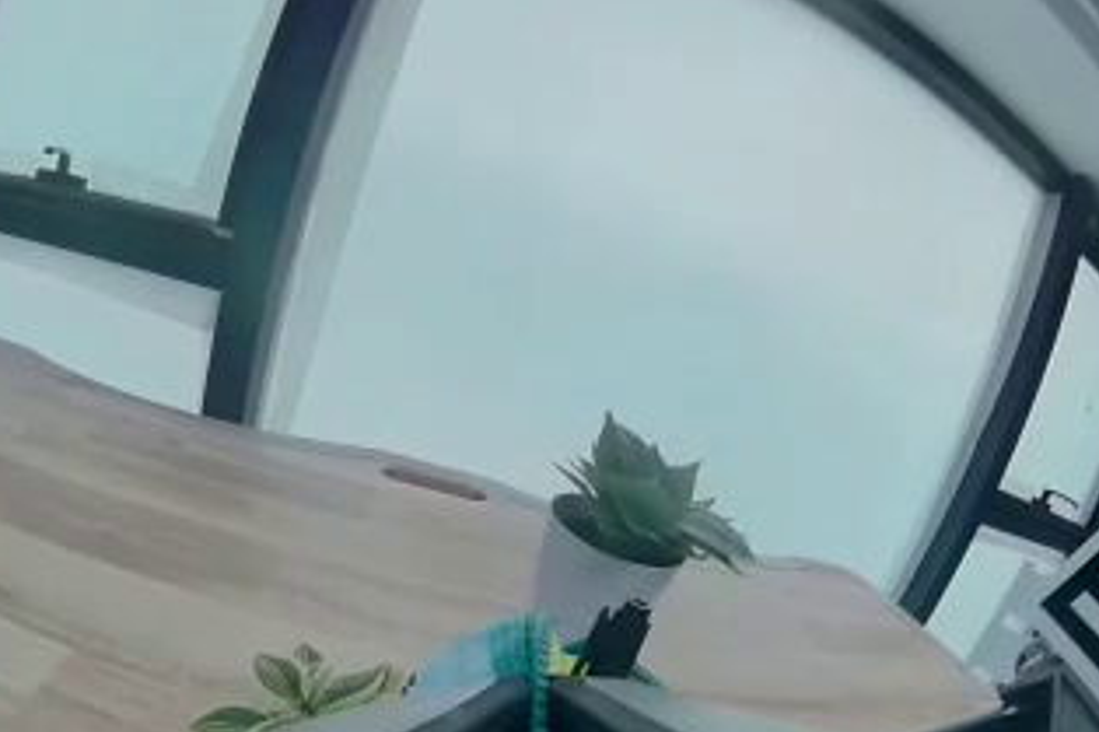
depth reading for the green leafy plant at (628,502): 36 cm.
